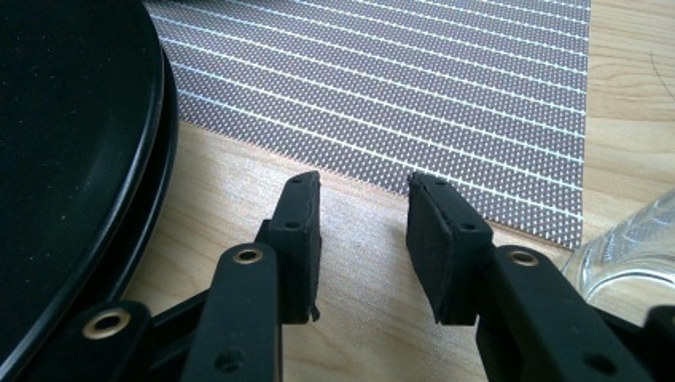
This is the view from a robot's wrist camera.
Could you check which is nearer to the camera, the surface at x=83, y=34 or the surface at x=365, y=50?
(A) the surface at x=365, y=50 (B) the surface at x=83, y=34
B
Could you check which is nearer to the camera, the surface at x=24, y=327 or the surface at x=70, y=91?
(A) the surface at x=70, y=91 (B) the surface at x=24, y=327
B
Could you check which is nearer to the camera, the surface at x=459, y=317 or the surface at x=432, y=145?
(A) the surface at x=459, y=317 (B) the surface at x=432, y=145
A
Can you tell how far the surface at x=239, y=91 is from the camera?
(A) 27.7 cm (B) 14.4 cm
B
